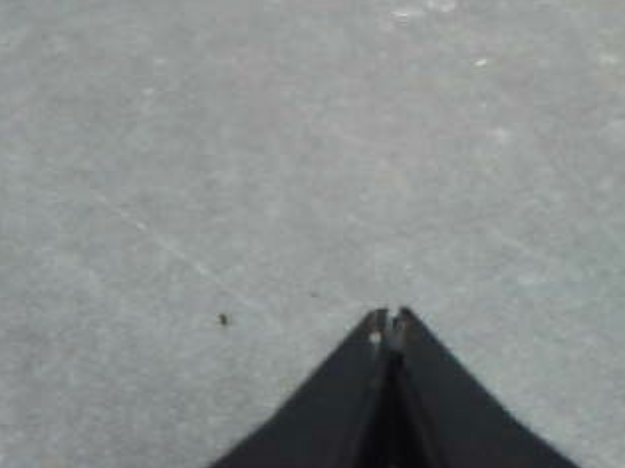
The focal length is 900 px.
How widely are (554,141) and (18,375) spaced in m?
0.20

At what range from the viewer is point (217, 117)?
1.183 ft

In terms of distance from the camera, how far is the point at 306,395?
4.11 inches

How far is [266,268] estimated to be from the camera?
294 millimetres

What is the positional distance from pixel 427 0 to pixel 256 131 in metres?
0.13

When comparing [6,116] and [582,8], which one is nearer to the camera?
[6,116]

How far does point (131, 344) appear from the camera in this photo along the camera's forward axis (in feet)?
0.90

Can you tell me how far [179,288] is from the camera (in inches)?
11.42

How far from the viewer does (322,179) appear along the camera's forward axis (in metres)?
0.33

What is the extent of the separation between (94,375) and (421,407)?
183 mm

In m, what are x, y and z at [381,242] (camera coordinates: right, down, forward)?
(0.023, 0.003, 0.300)

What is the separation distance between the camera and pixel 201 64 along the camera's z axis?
39.3cm

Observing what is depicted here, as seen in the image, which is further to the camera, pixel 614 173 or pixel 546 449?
pixel 614 173

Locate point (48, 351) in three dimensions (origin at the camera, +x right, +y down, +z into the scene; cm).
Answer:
(-7.6, 3.4, 27.4)

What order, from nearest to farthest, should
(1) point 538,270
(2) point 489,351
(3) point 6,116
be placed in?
(2) point 489,351
(1) point 538,270
(3) point 6,116

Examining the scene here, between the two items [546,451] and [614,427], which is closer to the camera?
[546,451]

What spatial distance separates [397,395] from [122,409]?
162 millimetres

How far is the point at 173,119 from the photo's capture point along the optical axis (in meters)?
0.36

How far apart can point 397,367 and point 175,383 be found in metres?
0.16

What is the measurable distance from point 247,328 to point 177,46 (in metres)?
0.18

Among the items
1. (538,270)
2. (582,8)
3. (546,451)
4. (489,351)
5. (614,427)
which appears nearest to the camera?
(546,451)

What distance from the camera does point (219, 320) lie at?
279 mm

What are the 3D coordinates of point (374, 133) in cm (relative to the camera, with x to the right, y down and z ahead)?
(2.4, -3.9, 34.7)
